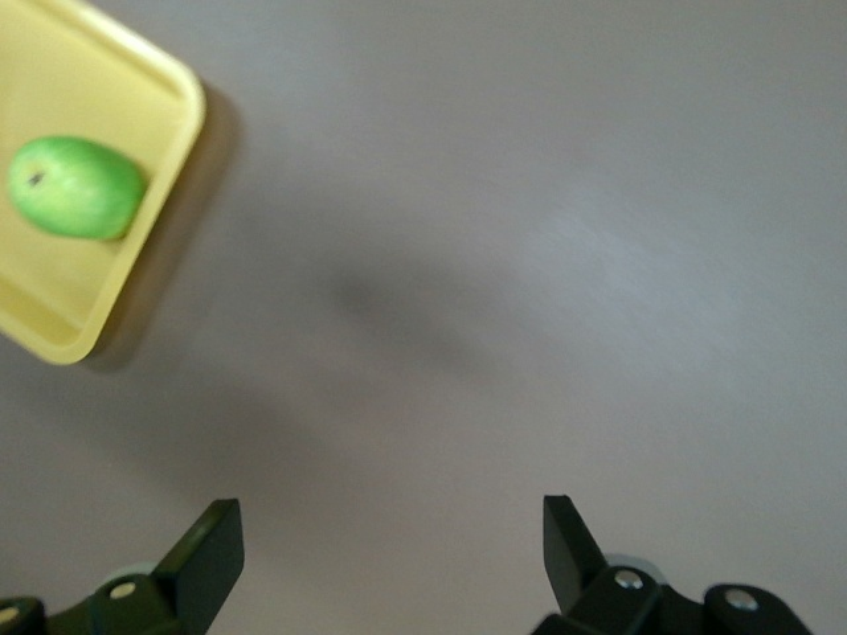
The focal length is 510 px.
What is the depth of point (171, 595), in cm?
11.0
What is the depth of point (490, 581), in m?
0.40
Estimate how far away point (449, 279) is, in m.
0.39
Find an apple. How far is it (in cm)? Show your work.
Location: (76, 185)
Edges: (59, 235), (90, 141)
Apparent size = sqrt((90 - 59)^2 + (235 - 141)^2) = 99 px
True size: about 7.2 cm
Depth = focal length * true size / apparent size = 510 * 7.2 / 99 = 37.1 cm
